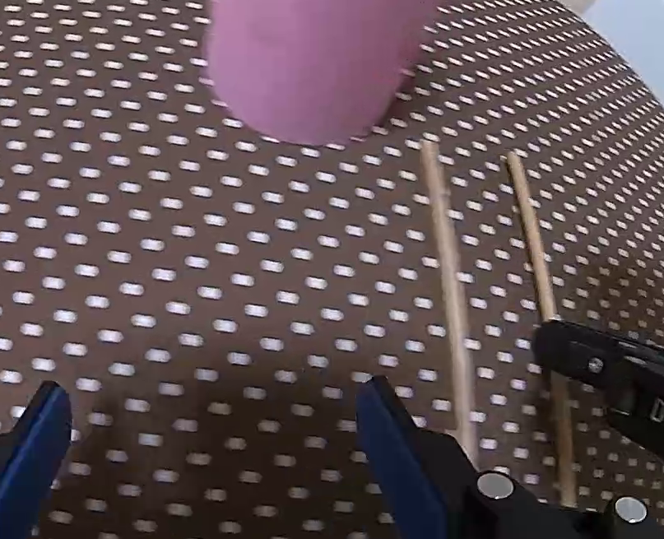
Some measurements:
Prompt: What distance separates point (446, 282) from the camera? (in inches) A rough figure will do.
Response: 8

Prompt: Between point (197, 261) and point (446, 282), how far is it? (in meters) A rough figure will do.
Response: 0.09

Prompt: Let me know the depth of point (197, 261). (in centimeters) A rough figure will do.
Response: 16

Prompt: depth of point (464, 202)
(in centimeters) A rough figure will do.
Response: 21

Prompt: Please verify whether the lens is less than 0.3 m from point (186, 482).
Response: Yep.

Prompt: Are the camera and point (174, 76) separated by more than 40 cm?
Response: Nope.

